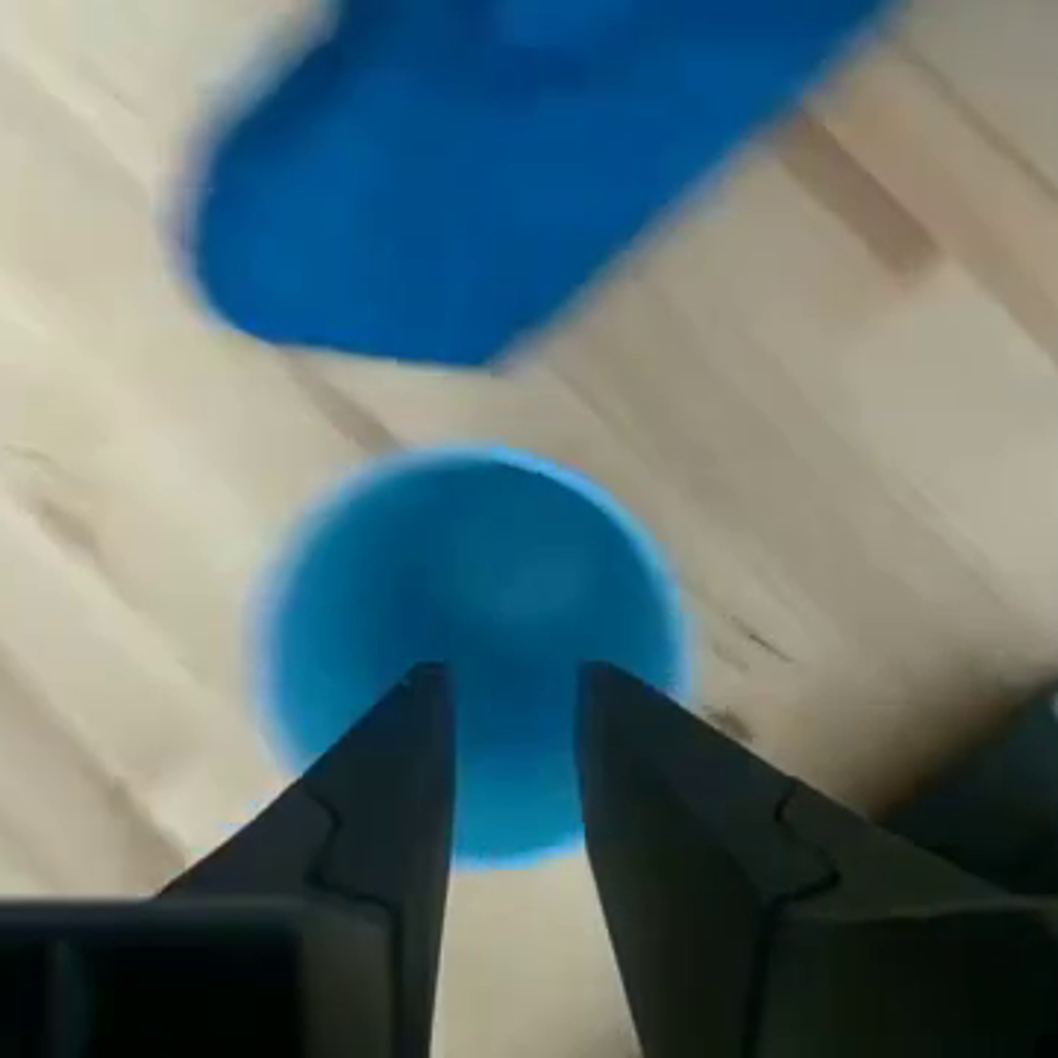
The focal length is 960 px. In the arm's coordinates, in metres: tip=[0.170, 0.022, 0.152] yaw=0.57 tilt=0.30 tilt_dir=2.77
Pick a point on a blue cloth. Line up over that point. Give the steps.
Blue cloth: pixel (474, 142)
Spot straight below the gripper: (580, 536)
Gap right in the picture ≈ -0.029 m
Gap up in the picture ≈ 0.103 m
Picture right, in the arm's axes = (cos(yaw), sin(yaw)) = (cos(0.57), sin(0.57)) = (0.842, 0.540)
Picture up, in the arm's axes = (-sin(yaw), cos(yaw)) = (-0.540, 0.842)
Move = gap right × picture right + gap up × picture up = -0.029 × (0.842, 0.540) + 0.103 × (-0.540, 0.842) = (-0.080, 0.071) m
New position = tip + move = (0.170, 0.022) + (-0.080, 0.071) = (0.090, 0.093) m
Distance to move = √((-0.080)² + 0.071²) = 0.107 m
Lined up before moving (within 0.02 m)? 0.107 ≥ 0.02, so no
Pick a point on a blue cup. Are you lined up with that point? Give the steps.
Blue cup: pixel (498, 603)
Spot straight below the gripper: (580, 536)
Gap right in the picture ≈ -0.021 m
Gap up in the picture ≈ -0.018 m
Picture right, in the arm's axes = (cos(yaw), sin(yaw)) = (cos(0.57), sin(0.57)) = (0.842, 0.540)
Picture up, in the arm's axes = (-sin(yaw), cos(yaw)) = (-0.540, 0.842)
Move = gap right × picture right + gap up × picture up = -0.021 × (0.842, 0.540) + (-0.018) × (-0.540, 0.842) = (-0.008, -0.026) m
New position = tip + move = (0.170, 0.022) + (-0.008, -0.026) = (0.162, -0.004) m
Distance to move = √((-0.008)² + (-0.026)²) = 0.027 m
Lined up (within 0.02 m)? 0.027 ≥ 0.02, so no
